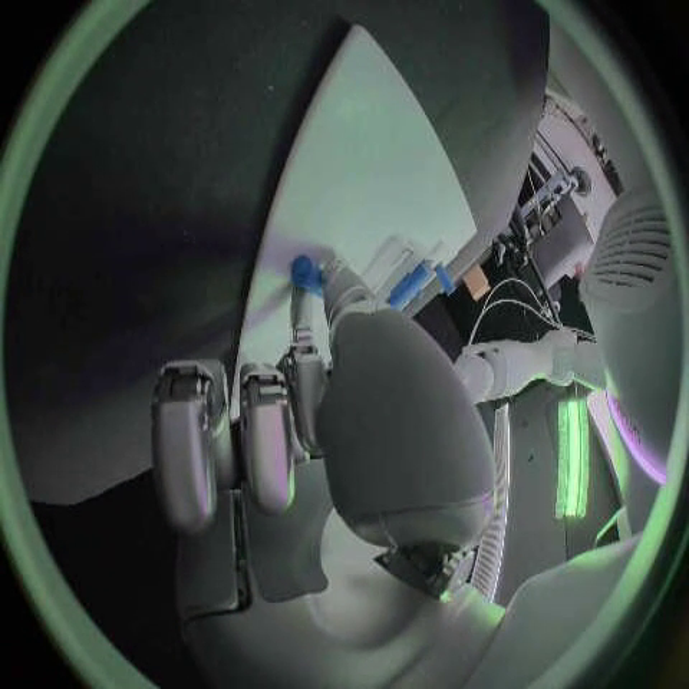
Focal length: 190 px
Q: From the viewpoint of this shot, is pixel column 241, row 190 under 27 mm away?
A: No.
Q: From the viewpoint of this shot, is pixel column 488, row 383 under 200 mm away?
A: No.
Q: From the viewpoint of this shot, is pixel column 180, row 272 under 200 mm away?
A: Yes.
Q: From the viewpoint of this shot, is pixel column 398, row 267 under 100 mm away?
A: No.
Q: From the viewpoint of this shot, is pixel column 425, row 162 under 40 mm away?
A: No.
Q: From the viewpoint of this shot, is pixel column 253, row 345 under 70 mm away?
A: No.
